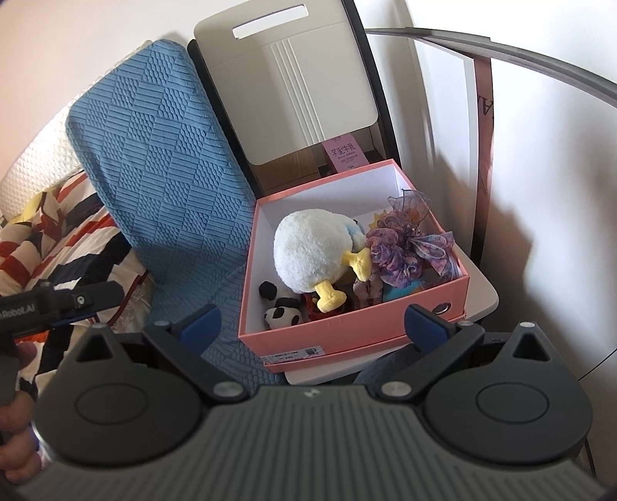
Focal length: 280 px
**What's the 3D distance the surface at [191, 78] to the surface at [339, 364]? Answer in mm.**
533

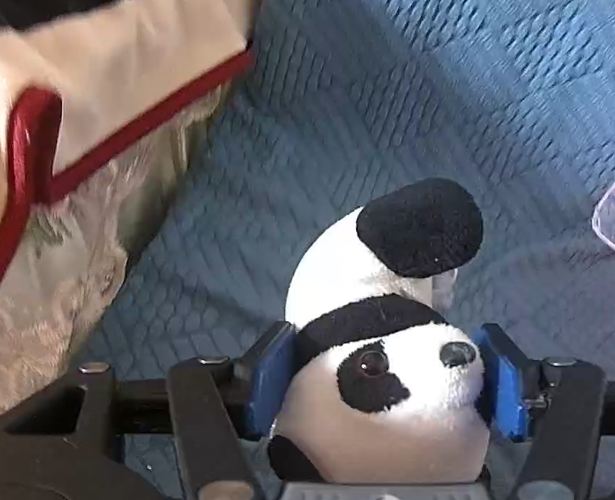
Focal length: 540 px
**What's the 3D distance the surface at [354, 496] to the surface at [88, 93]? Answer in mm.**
216

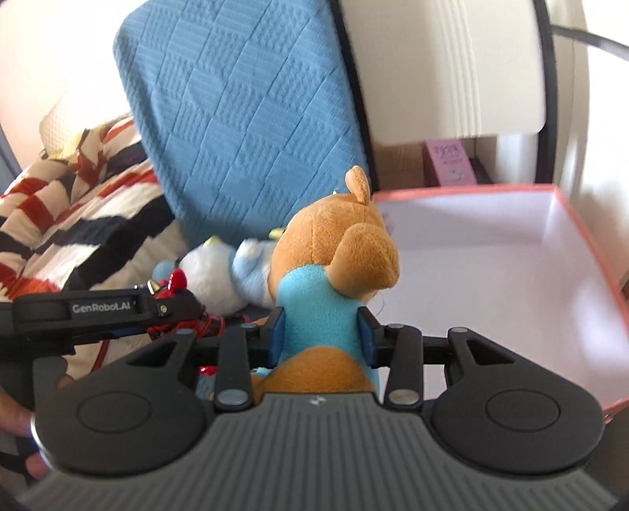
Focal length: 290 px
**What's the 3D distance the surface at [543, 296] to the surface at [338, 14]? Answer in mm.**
475

